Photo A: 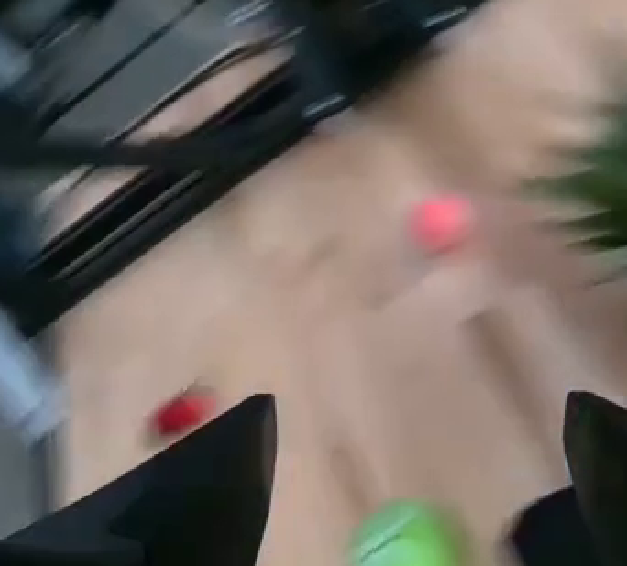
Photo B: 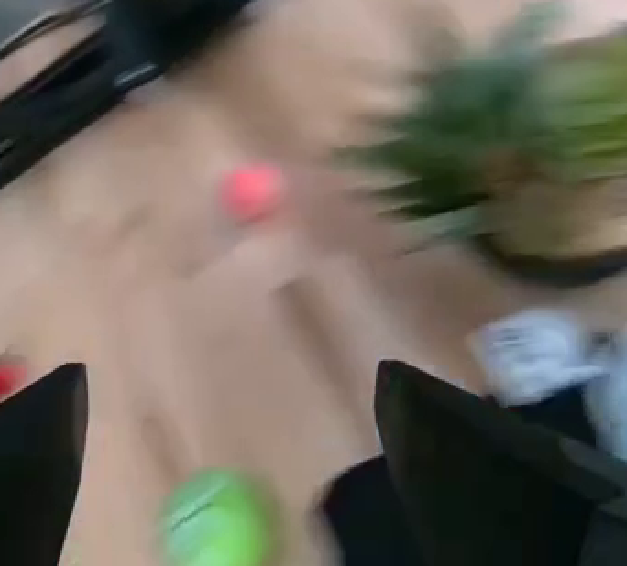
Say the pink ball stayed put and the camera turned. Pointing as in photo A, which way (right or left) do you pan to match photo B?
Right
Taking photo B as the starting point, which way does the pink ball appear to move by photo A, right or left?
Right
